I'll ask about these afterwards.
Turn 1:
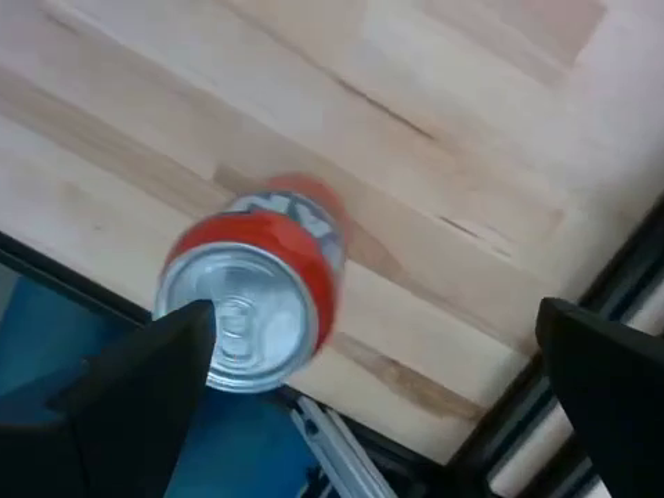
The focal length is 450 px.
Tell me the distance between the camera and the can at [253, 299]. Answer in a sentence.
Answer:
I'd estimate 15.1 centimetres.
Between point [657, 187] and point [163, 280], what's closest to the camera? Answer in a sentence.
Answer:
The closer one is point [163, 280].
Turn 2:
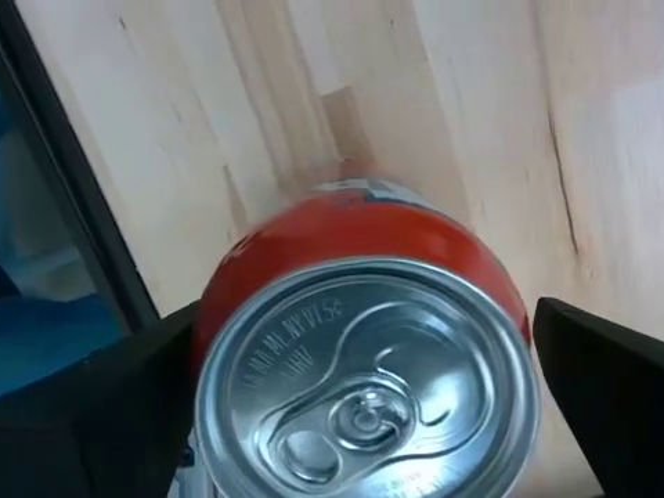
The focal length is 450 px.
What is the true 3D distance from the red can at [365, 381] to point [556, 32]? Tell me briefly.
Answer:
Looks like 15.9 centimetres.
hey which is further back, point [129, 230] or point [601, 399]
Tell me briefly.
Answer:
Point [129, 230], by depth.
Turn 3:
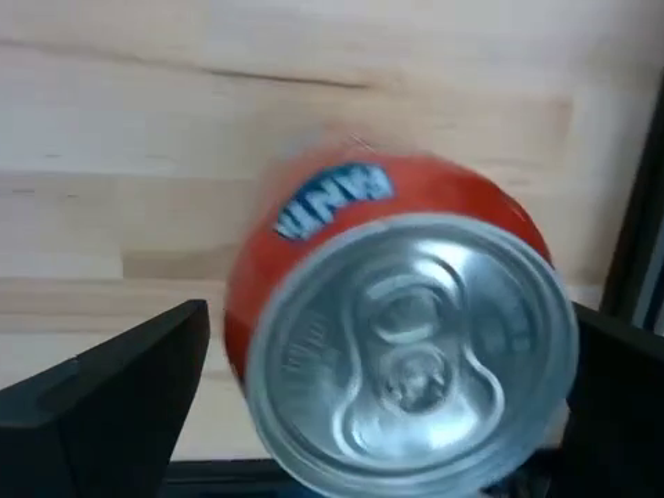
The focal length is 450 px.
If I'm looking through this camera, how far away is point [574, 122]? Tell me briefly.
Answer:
Maybe 18.7 centimetres.
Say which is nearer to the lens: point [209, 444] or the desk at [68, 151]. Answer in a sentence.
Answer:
The closer one is the desk at [68, 151].
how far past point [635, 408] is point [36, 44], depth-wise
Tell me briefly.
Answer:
7.7 centimetres farther.
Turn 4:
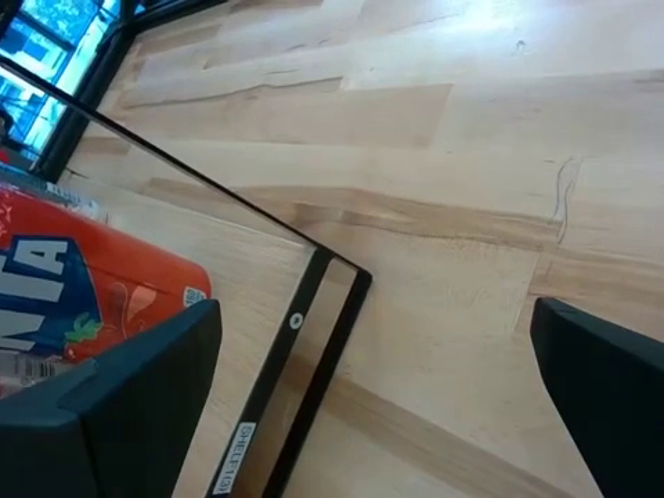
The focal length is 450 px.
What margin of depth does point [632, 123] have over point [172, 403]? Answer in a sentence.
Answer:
Depth difference is 11.5 centimetres.
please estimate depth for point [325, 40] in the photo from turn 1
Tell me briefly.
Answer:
23.3 centimetres from the camera.
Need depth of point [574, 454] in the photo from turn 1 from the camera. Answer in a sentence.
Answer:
I'd say 28.5 centimetres.
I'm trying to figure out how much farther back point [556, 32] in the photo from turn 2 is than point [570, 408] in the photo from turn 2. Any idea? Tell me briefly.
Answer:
By about 7.2 centimetres.
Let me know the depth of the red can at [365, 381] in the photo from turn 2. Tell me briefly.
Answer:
7.7 centimetres.
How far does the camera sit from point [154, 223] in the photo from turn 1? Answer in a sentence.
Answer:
Point [154, 223] in the photo from turn 1 sits about 27.5 centimetres away.
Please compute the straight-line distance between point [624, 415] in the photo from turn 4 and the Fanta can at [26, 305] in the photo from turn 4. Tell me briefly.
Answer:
Roughly 19.9 centimetres in a straight line.
